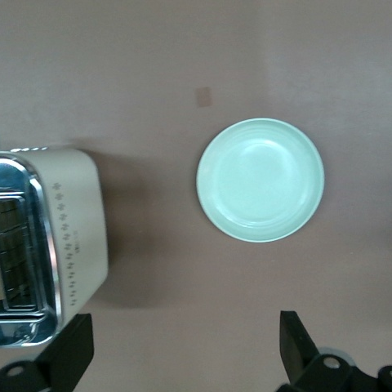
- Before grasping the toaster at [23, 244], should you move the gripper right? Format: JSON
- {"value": false}
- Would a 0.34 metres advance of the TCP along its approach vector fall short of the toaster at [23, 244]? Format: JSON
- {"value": false}
